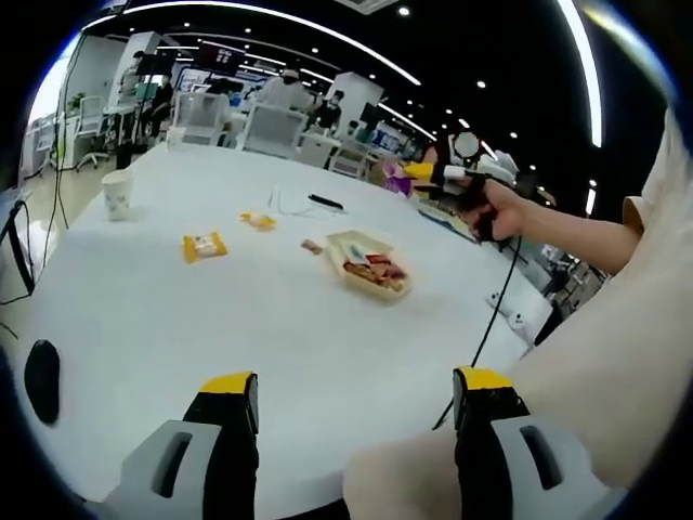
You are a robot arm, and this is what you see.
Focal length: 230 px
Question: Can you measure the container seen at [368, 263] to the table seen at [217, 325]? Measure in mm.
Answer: 338 millimetres

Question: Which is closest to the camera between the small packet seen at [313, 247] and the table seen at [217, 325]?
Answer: the table

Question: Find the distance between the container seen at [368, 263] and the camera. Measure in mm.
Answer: 503 millimetres

